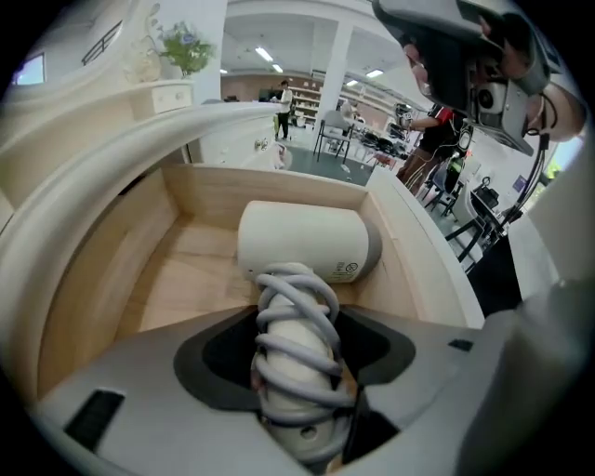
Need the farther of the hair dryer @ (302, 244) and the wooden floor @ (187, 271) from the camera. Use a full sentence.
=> Of the hair dryer @ (302, 244) and the wooden floor @ (187, 271), the one sitting further away is the wooden floor.
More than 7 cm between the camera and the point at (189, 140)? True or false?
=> True
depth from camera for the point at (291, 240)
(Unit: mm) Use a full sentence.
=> Looking through the camera, the point at (291, 240) is about 96 mm away.
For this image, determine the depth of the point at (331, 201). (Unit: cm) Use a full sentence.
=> The distance between the lens and the point at (331, 201) is 15.4 cm.
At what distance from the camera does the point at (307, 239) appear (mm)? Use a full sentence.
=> From the lens, the point at (307, 239) is about 96 mm away.
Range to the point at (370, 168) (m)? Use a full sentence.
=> The point at (370, 168) appears at a camera distance of 2.370 m.
